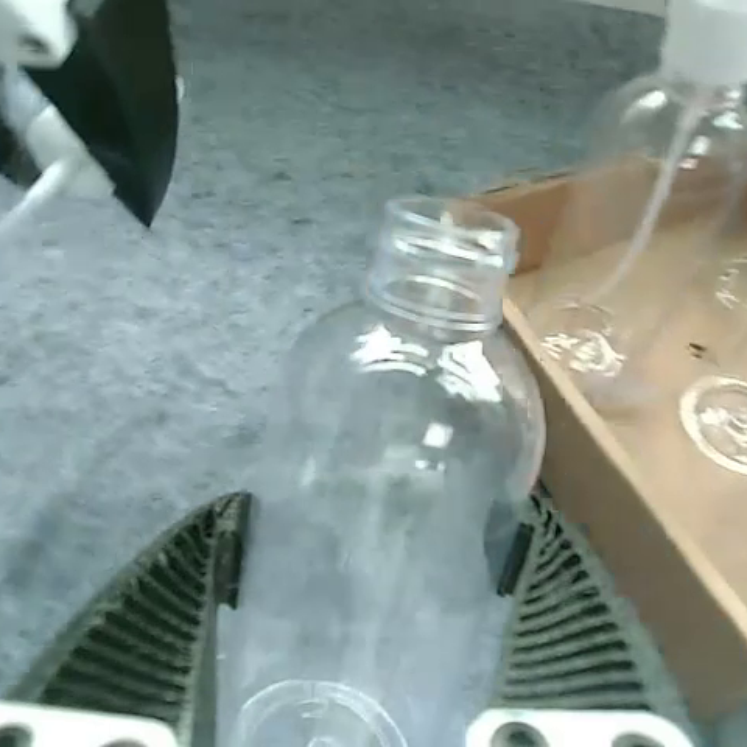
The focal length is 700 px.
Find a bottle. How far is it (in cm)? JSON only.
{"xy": [674, 140], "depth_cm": 16.5}
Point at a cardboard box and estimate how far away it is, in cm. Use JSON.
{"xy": [705, 598], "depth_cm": 15.6}
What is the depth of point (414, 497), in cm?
10.2
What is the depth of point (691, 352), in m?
0.251
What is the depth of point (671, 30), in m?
0.159
